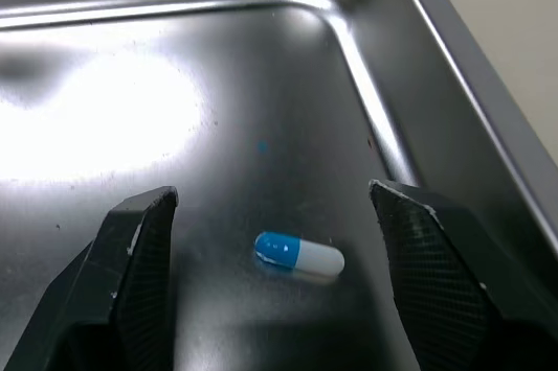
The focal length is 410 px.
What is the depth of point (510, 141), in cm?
9.7
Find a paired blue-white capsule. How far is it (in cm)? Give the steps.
Position in the image: (282, 250)
Opposite edges: (254, 243), (344, 265)
Apparent size = sqrt((344 - 254)^2 + (265 - 243)^2) = 93 px
Actual size: about 2.4 cm
Distance from the camera = focal length * actual size / apparent size = 410 * 2.4 / 93 = 10.6 cm
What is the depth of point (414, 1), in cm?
12.8
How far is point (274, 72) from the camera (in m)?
0.143
